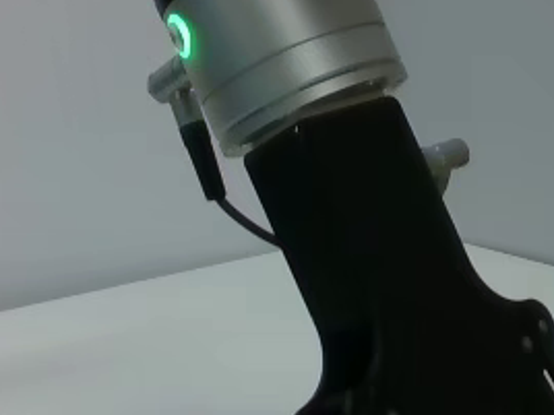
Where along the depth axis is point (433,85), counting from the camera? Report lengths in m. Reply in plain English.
Depth: 0.900 m.
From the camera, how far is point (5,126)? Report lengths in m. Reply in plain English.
Point (5,126) sits about 0.867 m away.
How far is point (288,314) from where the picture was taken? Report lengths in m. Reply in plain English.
Point (288,314) sits about 0.769 m away.
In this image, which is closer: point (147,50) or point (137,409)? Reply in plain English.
It's point (137,409).
